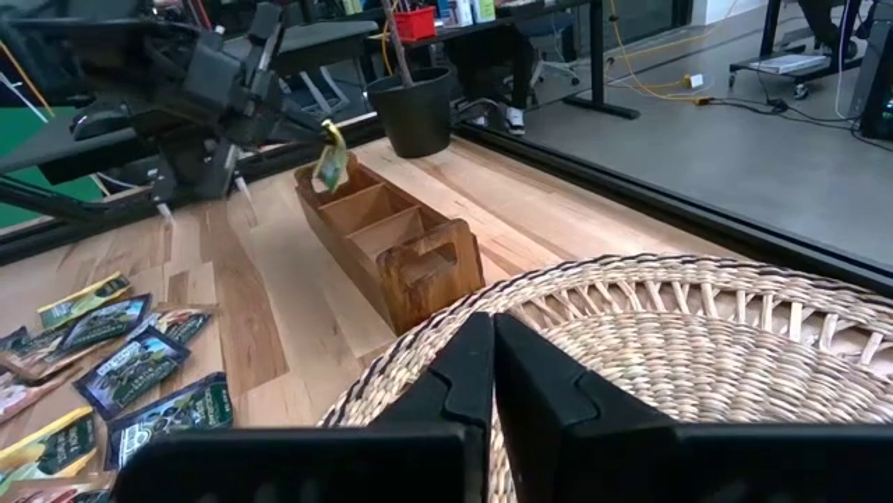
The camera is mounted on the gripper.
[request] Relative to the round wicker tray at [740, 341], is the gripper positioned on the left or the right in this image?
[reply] Left
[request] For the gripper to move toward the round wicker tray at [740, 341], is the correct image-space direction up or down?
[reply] Down
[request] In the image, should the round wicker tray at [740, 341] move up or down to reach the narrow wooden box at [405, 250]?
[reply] Up
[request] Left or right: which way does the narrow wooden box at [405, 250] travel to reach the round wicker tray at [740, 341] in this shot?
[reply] Right
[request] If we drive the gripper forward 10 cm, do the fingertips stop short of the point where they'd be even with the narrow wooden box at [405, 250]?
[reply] Yes
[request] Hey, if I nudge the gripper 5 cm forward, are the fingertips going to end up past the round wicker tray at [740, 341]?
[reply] No
